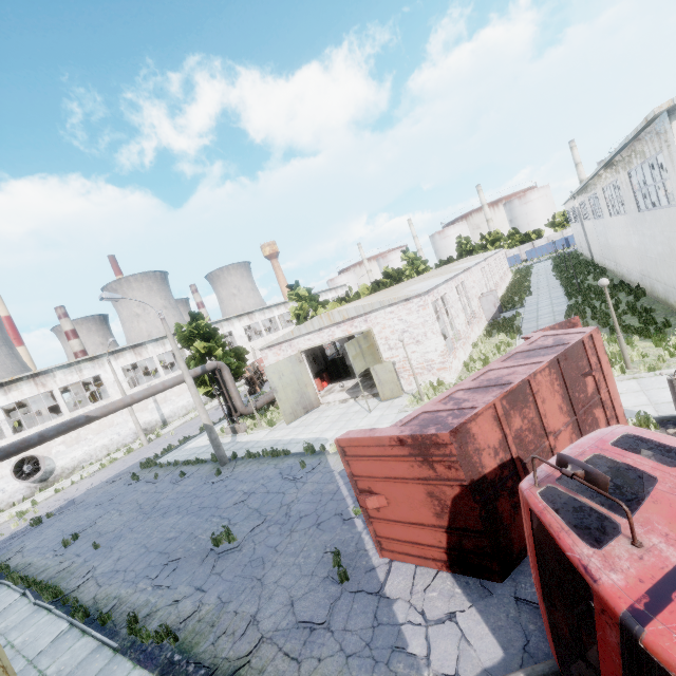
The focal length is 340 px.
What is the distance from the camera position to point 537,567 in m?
3.87

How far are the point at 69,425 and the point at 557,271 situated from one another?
48299 millimetres

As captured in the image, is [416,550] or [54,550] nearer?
[416,550]

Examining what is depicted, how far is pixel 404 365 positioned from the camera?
1897cm

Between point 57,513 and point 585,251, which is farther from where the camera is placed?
point 585,251

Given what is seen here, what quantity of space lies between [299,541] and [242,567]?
1714 mm

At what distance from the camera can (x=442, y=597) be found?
252 inches

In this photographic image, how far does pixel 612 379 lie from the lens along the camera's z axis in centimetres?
848

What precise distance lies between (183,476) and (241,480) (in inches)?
219

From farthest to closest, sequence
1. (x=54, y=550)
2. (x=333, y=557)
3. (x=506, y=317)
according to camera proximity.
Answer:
(x=506, y=317), (x=54, y=550), (x=333, y=557)

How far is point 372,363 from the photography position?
61.6 ft

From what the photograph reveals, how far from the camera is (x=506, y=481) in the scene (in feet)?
21.4

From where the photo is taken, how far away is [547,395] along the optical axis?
290 inches

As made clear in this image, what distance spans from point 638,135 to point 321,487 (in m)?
18.6

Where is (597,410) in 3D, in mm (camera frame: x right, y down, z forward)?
(6257, 1746, 8156)

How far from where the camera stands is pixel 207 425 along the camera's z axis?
1814cm

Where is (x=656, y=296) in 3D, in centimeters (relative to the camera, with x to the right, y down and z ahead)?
(1721, -225, 1827)

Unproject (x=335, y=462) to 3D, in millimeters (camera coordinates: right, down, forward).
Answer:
(-108, 5072, 13812)

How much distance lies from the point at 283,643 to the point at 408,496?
3.83 metres

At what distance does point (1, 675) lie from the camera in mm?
7598

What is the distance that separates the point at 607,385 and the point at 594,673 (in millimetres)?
6160

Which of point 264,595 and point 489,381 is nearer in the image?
point 489,381

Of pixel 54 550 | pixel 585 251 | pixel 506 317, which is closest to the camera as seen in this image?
pixel 54 550
